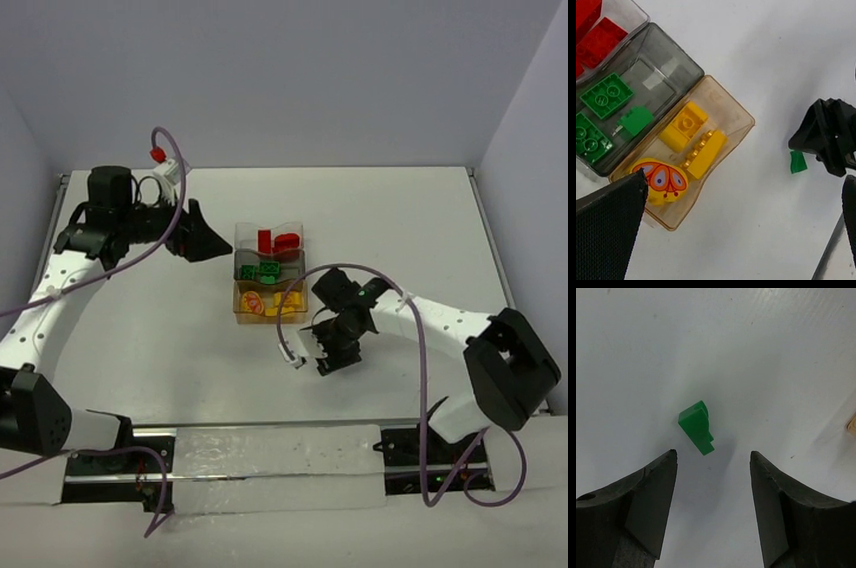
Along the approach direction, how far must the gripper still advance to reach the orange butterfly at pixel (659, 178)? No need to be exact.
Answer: 11 cm
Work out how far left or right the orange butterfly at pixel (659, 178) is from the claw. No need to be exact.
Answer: left: 10 cm
